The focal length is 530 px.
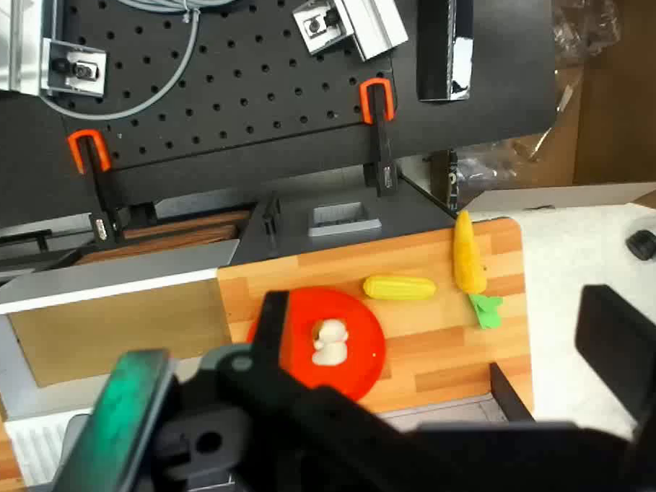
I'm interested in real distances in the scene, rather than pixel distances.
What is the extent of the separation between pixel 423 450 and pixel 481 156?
3.853 feet

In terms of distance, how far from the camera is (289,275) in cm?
69.3

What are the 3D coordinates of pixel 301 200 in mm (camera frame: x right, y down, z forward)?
(-57, -99, 1155)

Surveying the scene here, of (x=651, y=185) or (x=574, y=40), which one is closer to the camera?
(x=651, y=185)

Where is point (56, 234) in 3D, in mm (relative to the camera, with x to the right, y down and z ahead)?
(-617, -27, 1234)

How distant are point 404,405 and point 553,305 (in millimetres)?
717

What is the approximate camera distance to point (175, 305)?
0.801 metres

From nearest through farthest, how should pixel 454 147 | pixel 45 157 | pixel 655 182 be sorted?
pixel 45 157 → pixel 454 147 → pixel 655 182

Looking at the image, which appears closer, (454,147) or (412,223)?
(454,147)

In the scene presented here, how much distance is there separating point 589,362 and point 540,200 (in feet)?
2.811

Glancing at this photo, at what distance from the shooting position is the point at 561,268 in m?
1.259

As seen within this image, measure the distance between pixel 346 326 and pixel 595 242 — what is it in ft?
2.718

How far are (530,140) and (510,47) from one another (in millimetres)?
635

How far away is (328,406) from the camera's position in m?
0.092

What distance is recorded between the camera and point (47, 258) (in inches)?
39.36

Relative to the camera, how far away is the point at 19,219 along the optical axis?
577mm

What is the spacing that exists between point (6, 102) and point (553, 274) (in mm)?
1144

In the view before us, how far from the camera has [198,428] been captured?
0.111 metres

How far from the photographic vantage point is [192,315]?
80.7cm

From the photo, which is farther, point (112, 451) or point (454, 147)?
point (454, 147)

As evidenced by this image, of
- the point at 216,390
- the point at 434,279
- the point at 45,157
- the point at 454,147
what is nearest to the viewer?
the point at 216,390

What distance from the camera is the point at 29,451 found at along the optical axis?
2.570 ft

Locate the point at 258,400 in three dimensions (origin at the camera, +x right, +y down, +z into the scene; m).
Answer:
(-0.013, 0.030, 0.102)
